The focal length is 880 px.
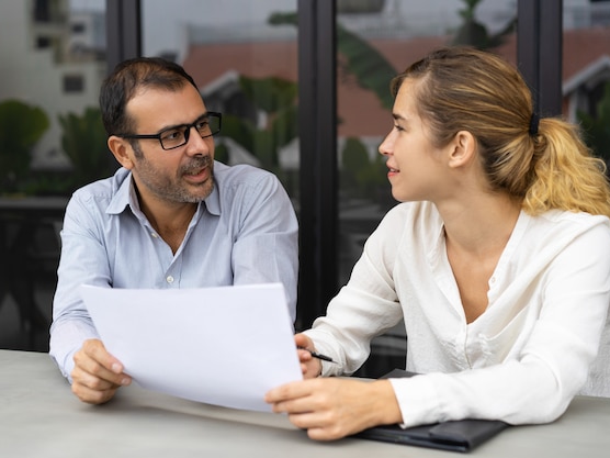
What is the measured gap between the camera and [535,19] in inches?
117

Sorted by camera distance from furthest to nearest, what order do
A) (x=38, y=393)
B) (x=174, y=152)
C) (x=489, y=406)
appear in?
(x=174, y=152) → (x=38, y=393) → (x=489, y=406)

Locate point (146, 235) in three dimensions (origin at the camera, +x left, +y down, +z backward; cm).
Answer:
(44, 2, -247)

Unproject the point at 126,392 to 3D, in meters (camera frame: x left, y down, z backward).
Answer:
(0.36, 0.33, -1.79)

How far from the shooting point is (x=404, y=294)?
82.9 inches

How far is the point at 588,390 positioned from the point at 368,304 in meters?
0.53

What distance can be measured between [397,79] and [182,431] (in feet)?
3.17

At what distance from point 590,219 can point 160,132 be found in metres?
1.17

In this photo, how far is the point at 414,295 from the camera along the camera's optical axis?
208cm

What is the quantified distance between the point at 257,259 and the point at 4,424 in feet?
3.02

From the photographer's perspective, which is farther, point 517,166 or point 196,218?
point 196,218

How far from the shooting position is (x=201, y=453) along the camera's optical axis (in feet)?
4.61

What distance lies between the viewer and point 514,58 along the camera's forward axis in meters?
4.43

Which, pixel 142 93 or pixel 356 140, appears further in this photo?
pixel 356 140

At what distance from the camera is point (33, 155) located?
5045mm

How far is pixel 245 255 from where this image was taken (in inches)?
93.5

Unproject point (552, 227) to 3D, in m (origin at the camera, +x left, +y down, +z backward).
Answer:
(-0.52, 0.00, -1.85)

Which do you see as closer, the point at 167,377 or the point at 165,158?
the point at 167,377

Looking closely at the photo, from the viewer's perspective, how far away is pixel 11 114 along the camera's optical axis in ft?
16.4

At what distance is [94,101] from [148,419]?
3.64 metres

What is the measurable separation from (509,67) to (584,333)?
24.9 inches

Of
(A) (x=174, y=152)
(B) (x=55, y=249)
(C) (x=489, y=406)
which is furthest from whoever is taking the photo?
(B) (x=55, y=249)

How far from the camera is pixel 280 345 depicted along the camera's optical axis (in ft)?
4.67
